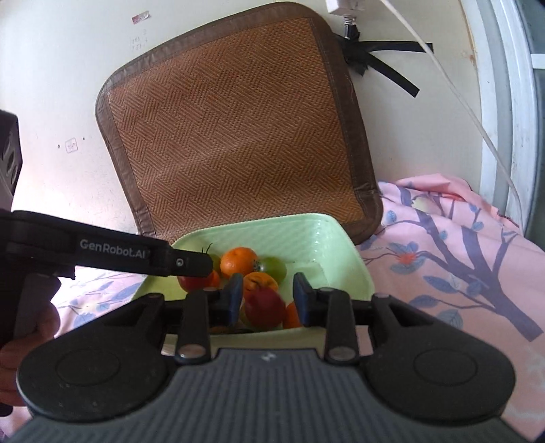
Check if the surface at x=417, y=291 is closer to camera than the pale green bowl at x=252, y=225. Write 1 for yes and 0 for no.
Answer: 1
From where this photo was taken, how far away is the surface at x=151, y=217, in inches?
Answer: I'd say 15.0 in.
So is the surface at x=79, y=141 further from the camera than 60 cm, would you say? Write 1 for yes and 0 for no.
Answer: 0
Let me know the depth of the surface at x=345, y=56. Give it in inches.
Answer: Looks like 11.1 in.
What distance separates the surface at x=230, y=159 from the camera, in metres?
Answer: 0.332 m.
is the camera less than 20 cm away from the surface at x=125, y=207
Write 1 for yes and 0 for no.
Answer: 0
